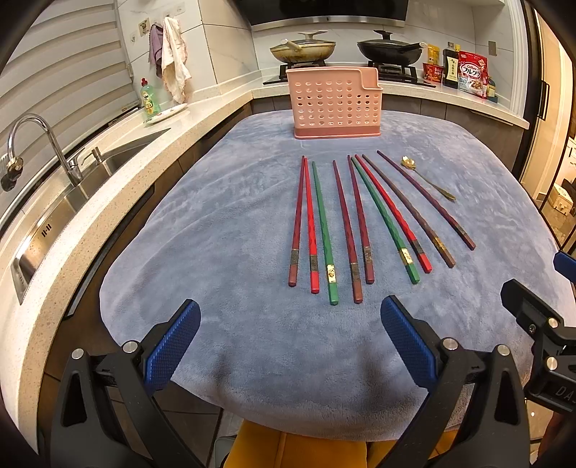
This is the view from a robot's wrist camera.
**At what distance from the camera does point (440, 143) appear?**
37.6 cm

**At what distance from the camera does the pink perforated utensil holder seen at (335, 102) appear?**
36.0 cm

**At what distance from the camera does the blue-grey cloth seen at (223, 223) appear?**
27.1 cm

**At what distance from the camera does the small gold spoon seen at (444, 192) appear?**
26.1 cm

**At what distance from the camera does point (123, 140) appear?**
65.2 cm

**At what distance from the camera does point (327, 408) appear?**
12.3 cm

